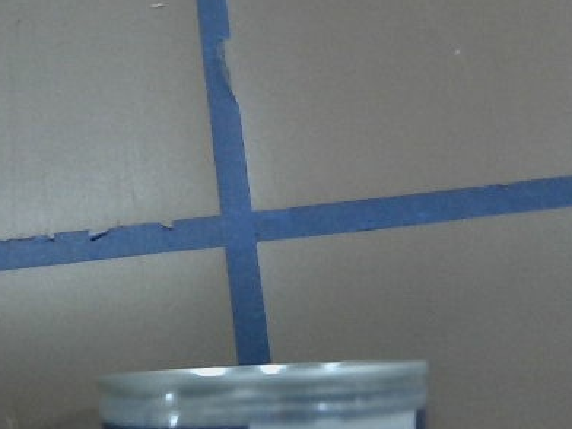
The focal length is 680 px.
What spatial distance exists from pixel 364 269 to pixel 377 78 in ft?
0.204

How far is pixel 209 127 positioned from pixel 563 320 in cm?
12.3

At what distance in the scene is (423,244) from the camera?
0.211 meters

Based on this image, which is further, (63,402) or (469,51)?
(469,51)

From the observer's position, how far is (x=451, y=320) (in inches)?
8.09

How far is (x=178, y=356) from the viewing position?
0.198 m

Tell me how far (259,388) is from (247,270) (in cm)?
3.6

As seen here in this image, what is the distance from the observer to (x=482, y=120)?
0.221 metres

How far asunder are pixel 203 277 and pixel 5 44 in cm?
10.1

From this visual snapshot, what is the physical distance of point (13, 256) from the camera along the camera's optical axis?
0.203 m

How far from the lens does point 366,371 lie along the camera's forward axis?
199mm

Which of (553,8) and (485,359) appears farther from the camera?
(553,8)

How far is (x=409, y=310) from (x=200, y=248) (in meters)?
0.066

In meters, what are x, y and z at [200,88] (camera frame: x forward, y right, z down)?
(0.219, -0.027, -0.040)

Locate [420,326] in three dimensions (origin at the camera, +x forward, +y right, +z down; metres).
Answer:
(0.204, 0.040, 0.034)

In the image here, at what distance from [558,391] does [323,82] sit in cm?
11.8

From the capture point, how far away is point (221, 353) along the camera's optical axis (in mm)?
199

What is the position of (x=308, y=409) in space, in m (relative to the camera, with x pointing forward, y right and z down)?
(0.191, 0.006, 0.055)

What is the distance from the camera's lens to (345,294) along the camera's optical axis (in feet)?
0.674

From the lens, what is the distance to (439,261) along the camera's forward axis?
0.687 feet
